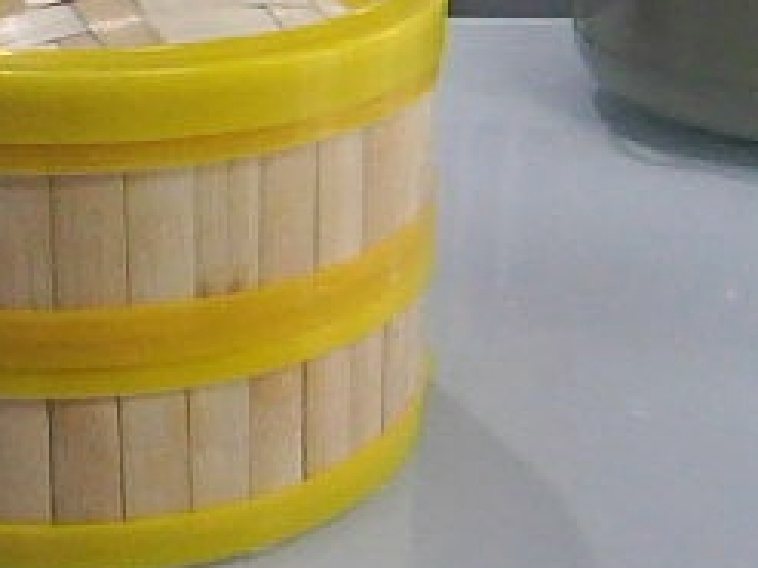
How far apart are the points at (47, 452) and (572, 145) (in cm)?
43.3
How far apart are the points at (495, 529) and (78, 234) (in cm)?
15.3
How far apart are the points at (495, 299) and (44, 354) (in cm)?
24.8
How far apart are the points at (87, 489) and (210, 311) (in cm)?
5.7
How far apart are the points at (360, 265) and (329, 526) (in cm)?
7.6
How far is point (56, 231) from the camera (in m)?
0.365
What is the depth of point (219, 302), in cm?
38.0
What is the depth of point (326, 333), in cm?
40.1
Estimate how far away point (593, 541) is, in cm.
42.3
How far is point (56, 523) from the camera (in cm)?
39.4
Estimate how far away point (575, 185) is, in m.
0.684
